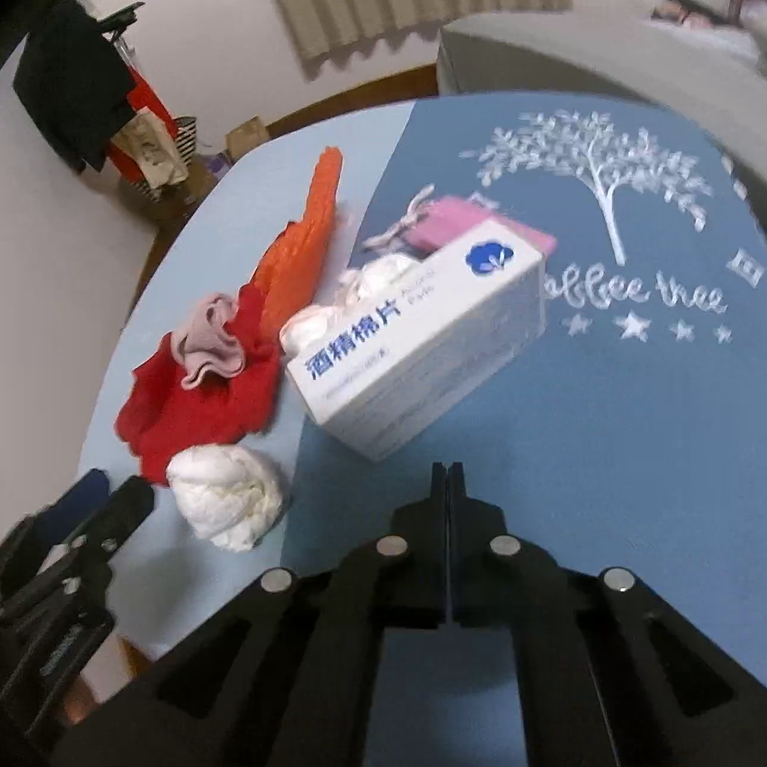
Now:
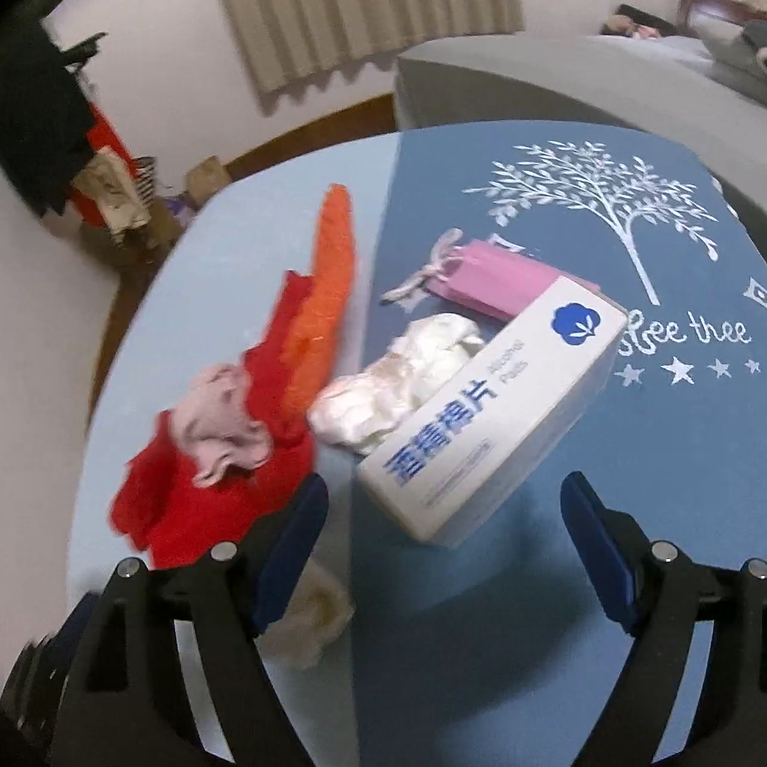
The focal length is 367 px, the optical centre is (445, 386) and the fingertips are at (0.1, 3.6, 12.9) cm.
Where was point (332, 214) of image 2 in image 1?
[323, 172]
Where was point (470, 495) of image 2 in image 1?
[360, 391]
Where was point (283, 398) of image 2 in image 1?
[260, 321]
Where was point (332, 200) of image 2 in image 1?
[325, 160]
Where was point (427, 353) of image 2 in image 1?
[373, 285]
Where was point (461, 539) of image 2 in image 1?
[382, 449]
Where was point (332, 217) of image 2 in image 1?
[322, 175]
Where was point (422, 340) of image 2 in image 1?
[370, 274]
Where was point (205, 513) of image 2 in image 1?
[190, 417]
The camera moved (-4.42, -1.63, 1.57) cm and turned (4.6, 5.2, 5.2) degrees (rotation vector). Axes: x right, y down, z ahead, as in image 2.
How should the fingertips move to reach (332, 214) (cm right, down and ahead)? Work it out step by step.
In image 1: (323, 172)
Lens distortion: too large to triangulate
Depth by eye ≈ 17.5 cm
Right of the camera ≈ -6.0 cm
Down from the camera ≈ -9.2 cm
From the fingertips = (right, down, depth) − fingertips = (-6.0, -9.2, 17.5) − (0.1, 3.6, 12.9) = (-6.1, -12.8, 4.6) cm
If I closed now, would that point be between the fingertips? no
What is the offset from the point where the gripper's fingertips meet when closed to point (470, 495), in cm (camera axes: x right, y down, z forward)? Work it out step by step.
In image 1: (360, 391)
Lens distortion: small
Without the rotation = (360, 391) rotated by (-4.6, -5.2, -5.2) degrees = (326, 431)
Shift in x = 326 − 470 = -144 px
Pixels from centre = 326 − 445 = -119 px
Depth = (focal length × move right − pixels from centre × move ahead) / shift = (367 × (-4.42) − (-119) × 1.57) / (-144) = (-1622.14 − (-186.83)) / (-144) = -1435.31 / (-144) = 10.0 cm
Right of the camera = (x − centre x) × depth / focal length = (470 − 445) × 10.0 / 367 = 0.7 cm
Down from the camera = (y − centre y) × depth / focal length = (495 − 386) × 10.0 / 367 = 3.0 cm
From the fingertips = (right, down, depth) − fingertips = (0.7, 3.0, 10.0) − (0.1, 3.6, 12.9) = (0.6, -0.6, -2.9) cm
If I closed now, would that point be between the fingertips? maybe
